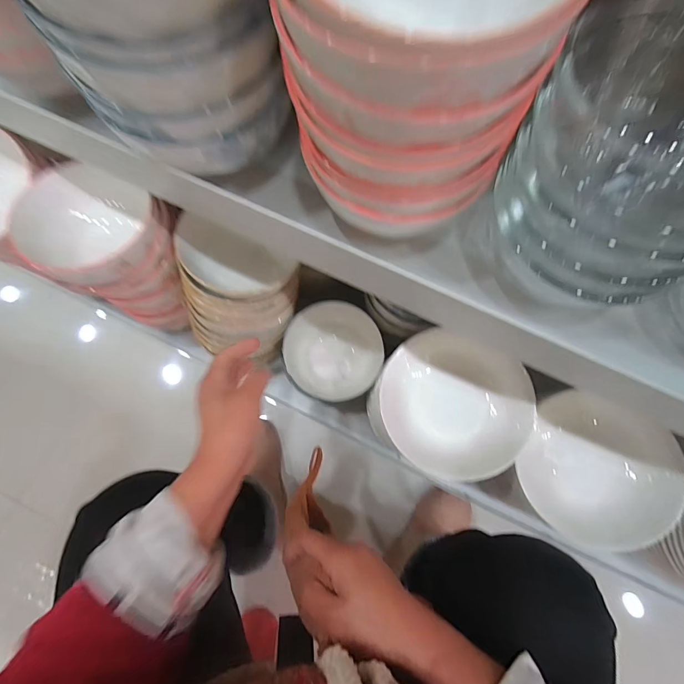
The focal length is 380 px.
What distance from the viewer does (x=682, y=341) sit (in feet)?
0.97

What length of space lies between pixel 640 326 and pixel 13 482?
41.36 inches

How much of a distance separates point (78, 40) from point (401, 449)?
1.379 ft

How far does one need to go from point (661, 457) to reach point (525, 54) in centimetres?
47.2

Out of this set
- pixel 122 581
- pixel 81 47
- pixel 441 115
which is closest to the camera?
pixel 441 115

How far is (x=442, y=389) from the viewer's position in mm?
489

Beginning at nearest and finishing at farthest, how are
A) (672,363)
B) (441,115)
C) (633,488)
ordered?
(441,115)
(672,363)
(633,488)

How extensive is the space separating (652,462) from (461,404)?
0.22 metres

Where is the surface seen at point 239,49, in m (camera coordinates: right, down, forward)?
(-0.057, -0.162, 0.213)

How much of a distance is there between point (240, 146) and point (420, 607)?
0.37m

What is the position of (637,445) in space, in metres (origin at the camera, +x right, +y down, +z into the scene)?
(0.342, 0.119, 0.442)

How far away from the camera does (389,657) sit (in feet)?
0.91

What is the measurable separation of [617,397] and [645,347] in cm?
17.7

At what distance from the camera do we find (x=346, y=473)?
0.78m

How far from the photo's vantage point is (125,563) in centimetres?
26.6

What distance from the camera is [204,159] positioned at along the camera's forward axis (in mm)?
273

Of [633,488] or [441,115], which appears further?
[633,488]

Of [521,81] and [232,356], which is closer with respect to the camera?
[521,81]

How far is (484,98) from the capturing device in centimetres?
16.1

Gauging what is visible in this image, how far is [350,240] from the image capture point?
324mm

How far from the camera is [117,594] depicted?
25.8 centimetres

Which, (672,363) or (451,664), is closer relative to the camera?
(451,664)

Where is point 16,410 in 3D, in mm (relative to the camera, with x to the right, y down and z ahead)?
(-704, 148, 829)
